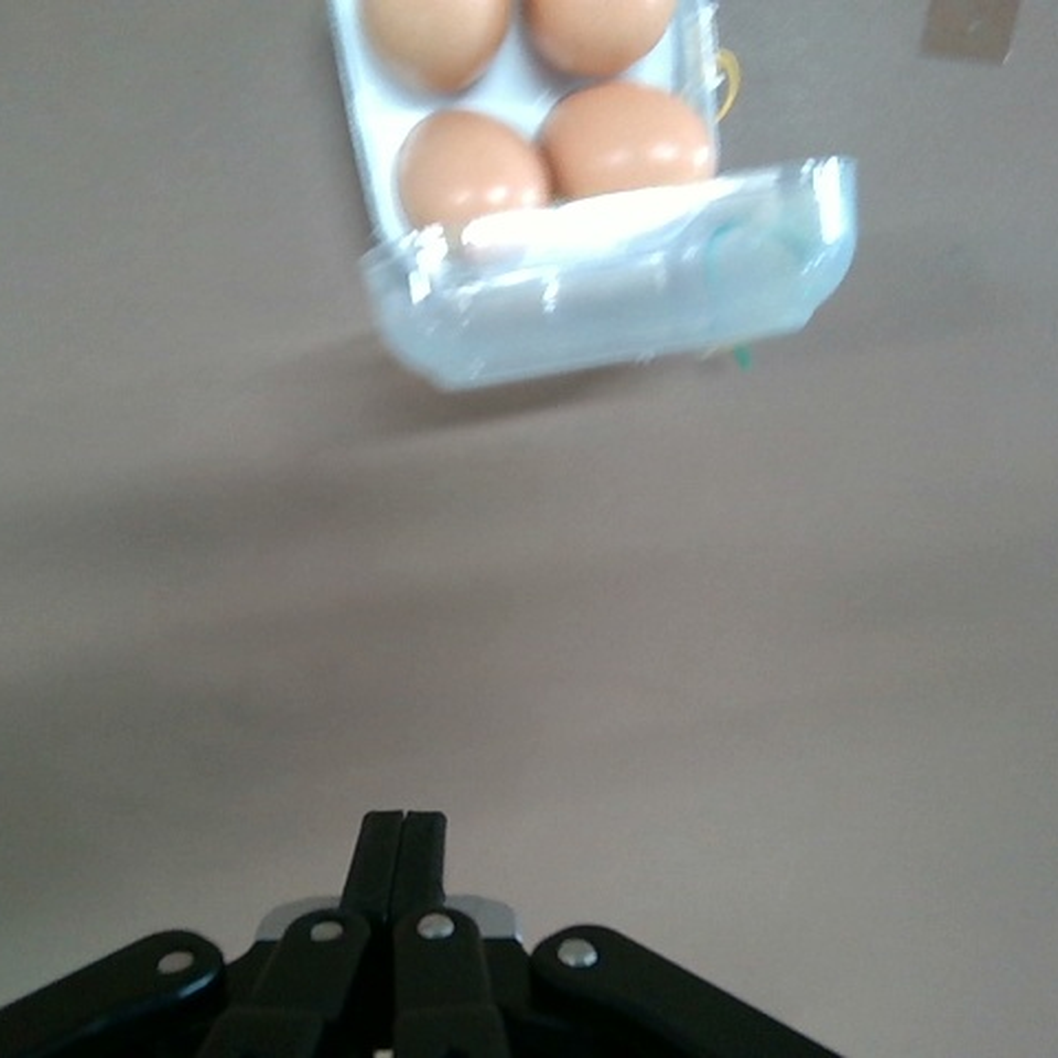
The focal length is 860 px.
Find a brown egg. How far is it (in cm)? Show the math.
Location: (439, 45)
Edges: (373, 46), (499, 46)
Span in pixels = 499 − 373 = 126 px
Physical span ≈ 3.6 cm
Distance from the camera = focal length × physical span / span in pixels = 860 × 3.6 / 126 = 24.6 cm
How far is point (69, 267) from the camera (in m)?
0.28
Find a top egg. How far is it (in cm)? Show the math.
Location: (591, 38)
Edges: (532, 38), (662, 38)
Span in pixels = 662 − 532 = 130 px
Physical span ≈ 3.8 cm
Distance from the camera = focal length × physical span / span in pixels = 860 × 3.8 / 130 = 25.1 cm
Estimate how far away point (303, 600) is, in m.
0.32
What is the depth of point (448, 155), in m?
0.25
